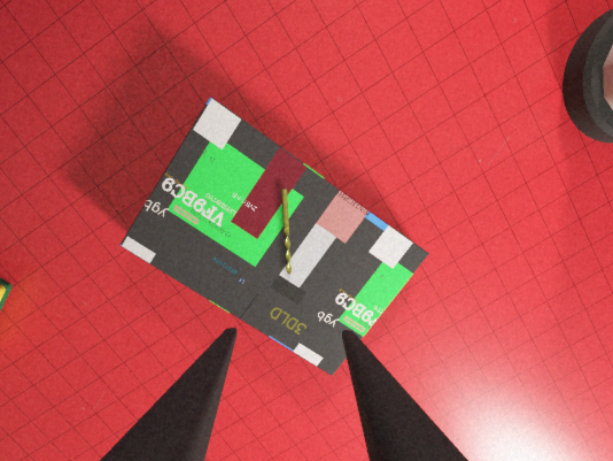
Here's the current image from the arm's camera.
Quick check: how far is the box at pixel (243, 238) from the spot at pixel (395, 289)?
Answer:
4.3 inches
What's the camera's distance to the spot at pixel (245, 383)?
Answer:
11.3 inches
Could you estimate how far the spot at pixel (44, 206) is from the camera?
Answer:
9.8 inches
